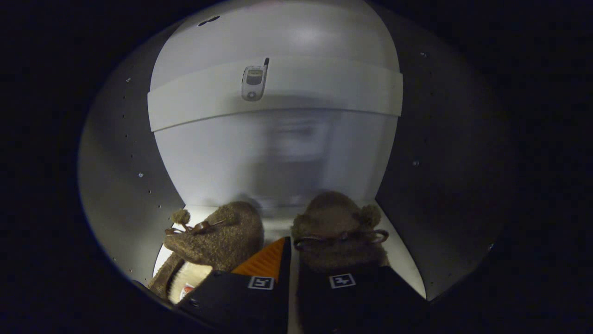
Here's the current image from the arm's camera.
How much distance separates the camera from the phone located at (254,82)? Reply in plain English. In camera coordinates, the phone located at (254,82) has a depth of 4.8 inches.
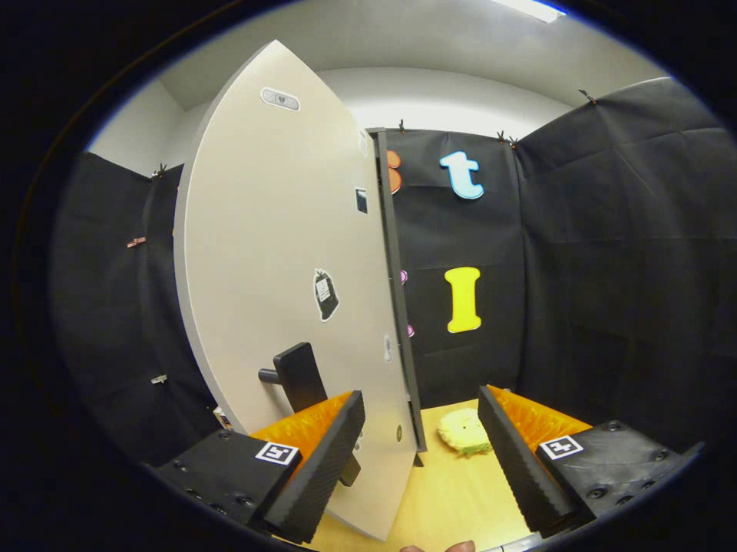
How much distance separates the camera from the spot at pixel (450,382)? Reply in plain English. In camera coordinates, the spot at pixel (450,382) has a depth of 42.0 inches.
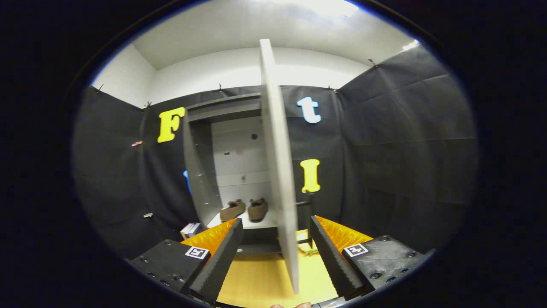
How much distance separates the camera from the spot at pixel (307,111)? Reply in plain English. In camera coordinates, the spot at pixel (307,111) has a depth of 45.7 inches.
